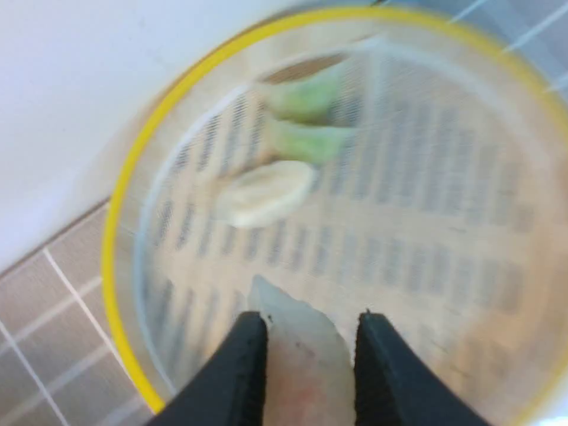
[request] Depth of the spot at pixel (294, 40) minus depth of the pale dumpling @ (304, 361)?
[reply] 216 mm
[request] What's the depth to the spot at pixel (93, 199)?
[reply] 365 mm
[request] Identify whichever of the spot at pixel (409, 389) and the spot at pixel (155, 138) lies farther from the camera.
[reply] The spot at pixel (155, 138)
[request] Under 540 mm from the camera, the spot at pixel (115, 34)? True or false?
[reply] True
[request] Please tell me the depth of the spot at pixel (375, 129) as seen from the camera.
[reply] 345 mm
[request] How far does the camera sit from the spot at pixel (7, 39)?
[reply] 223 mm
